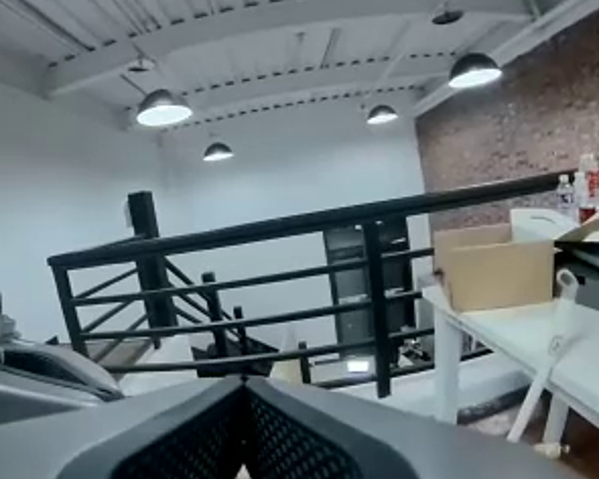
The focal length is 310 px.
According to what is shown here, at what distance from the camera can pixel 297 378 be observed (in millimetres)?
5416

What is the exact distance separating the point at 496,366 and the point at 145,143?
19.349 ft

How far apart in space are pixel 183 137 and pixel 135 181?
197.8 cm

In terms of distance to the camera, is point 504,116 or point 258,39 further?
point 504,116

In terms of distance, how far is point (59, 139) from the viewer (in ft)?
9.076

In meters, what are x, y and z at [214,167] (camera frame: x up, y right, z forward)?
(1.553, -1.808, 6.278)

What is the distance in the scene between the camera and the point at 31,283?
2233mm

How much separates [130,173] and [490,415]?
17.203 feet

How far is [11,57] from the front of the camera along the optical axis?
190.5cm

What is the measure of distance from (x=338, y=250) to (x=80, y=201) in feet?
17.274

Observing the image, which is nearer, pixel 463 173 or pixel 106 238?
pixel 106 238

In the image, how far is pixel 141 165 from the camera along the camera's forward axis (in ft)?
16.001

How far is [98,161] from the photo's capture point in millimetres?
3567

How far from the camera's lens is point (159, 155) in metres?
5.764

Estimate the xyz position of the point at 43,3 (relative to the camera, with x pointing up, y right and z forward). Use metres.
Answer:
(1.954, -2.015, 1.561)

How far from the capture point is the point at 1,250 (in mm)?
1901

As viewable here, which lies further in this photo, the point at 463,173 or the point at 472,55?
the point at 463,173
